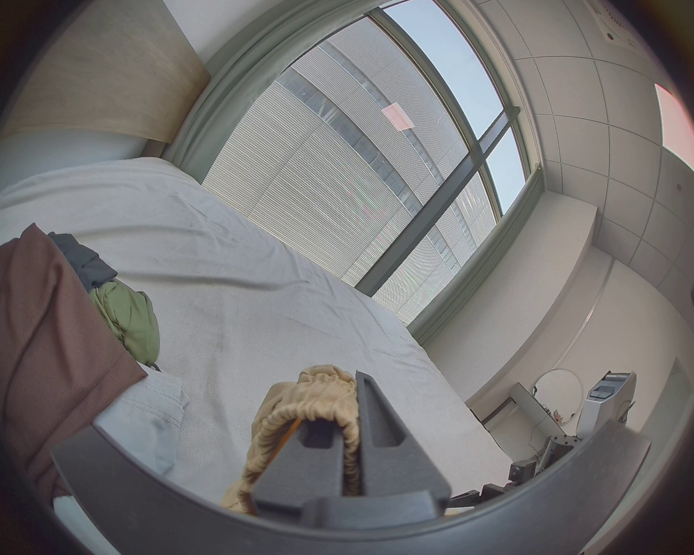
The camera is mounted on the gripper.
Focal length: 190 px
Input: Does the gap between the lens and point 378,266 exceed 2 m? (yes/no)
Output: no
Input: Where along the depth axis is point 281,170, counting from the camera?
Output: 0.96 m
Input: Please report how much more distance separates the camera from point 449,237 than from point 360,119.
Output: 0.62 m
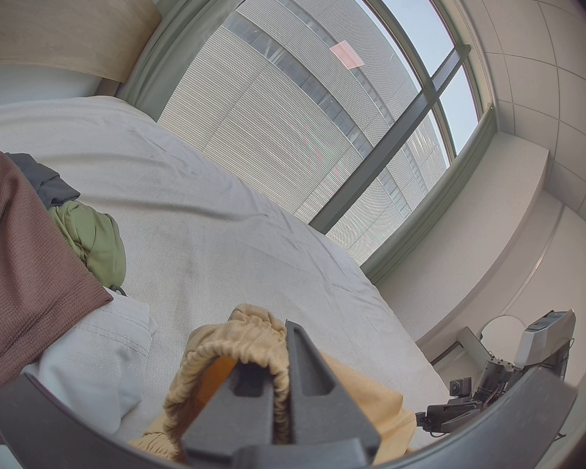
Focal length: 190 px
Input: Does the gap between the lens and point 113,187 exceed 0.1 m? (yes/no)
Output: yes
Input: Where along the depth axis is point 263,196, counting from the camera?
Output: 1.03 m
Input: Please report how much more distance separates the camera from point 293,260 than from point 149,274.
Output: 0.40 m
